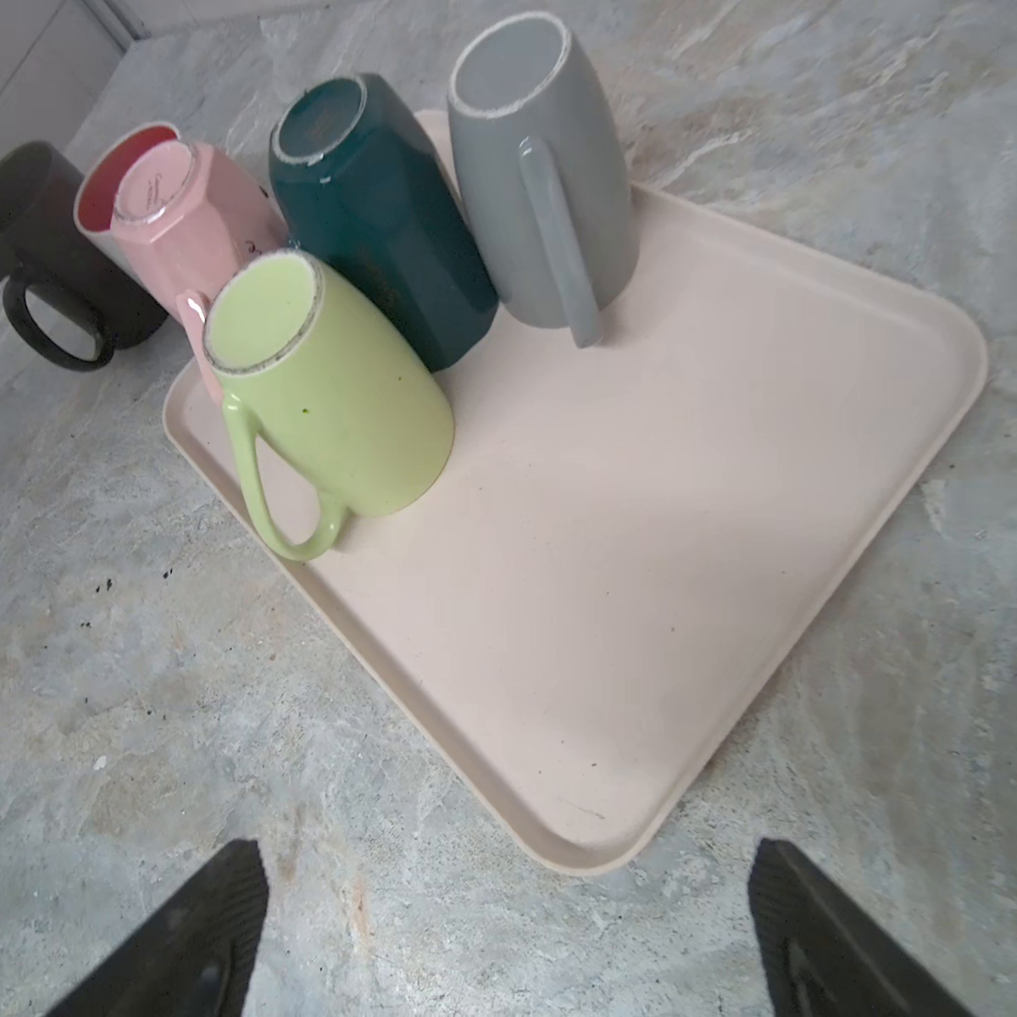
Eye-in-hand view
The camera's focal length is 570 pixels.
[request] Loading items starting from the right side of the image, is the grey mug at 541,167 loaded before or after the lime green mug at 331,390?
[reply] before
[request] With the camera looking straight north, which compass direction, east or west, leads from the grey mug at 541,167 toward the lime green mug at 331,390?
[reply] west
